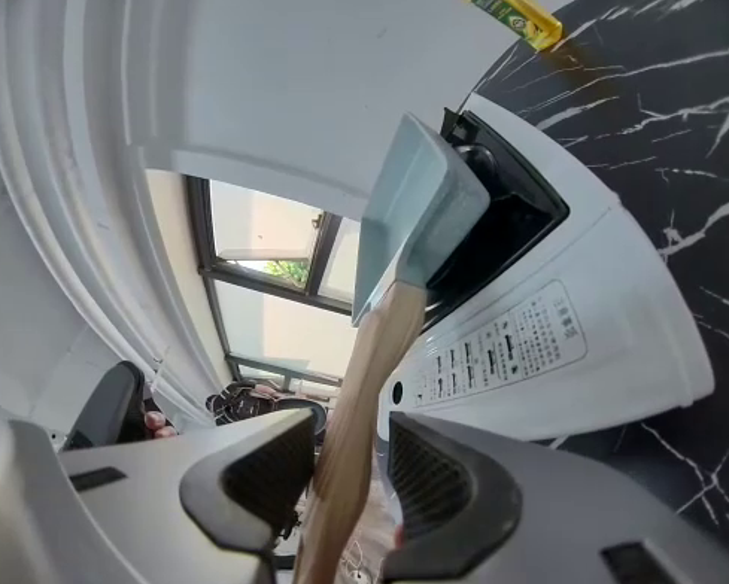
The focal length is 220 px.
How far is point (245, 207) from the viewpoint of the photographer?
1.33 metres

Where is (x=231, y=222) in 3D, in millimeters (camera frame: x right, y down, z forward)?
(-913, -490, 1396)

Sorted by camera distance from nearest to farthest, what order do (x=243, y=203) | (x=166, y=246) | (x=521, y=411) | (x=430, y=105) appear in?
1. (x=521, y=411)
2. (x=430, y=105)
3. (x=166, y=246)
4. (x=243, y=203)

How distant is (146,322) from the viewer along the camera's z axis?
1.22 meters

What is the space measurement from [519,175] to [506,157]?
28 millimetres

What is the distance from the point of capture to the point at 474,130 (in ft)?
0.62

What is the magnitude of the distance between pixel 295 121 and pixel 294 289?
119.5 cm

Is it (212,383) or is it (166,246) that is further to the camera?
(212,383)

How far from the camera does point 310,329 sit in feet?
7.04

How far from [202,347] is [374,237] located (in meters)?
2.38

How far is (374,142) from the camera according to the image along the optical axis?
0.72 metres

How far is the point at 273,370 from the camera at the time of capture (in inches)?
111.91

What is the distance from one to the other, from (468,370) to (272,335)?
2417 millimetres

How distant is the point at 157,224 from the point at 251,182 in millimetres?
642

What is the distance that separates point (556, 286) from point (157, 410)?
12.34 inches

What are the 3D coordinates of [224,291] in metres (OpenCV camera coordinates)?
(-1.215, -0.017, 1.765)

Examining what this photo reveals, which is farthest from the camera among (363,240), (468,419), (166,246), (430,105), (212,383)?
(212,383)

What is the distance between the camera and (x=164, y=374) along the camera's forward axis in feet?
5.03

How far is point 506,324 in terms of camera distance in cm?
11.5

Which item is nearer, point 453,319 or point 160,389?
point 453,319

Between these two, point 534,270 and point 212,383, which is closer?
point 534,270

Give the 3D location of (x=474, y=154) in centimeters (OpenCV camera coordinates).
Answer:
(10.0, -12.5, 17.7)

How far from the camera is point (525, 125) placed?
0.424 feet
